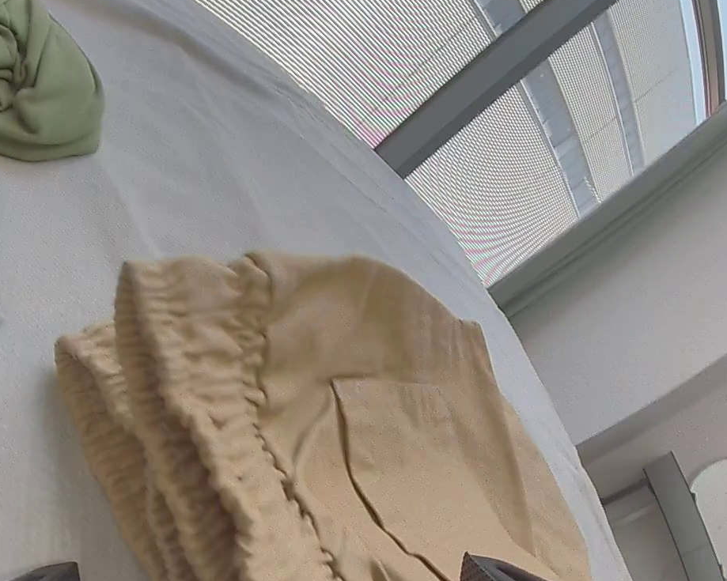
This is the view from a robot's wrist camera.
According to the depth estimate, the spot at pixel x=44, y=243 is 0.11 m from the camera.
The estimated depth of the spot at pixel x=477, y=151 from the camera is 1.59 m.
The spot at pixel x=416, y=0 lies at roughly 1.17 m from the camera.
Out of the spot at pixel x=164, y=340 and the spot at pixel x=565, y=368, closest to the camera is the spot at pixel x=164, y=340.
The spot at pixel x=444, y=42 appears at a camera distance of 1.31 m.
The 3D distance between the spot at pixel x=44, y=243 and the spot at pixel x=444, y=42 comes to 1.50 m.
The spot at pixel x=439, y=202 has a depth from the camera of 1.71 m.
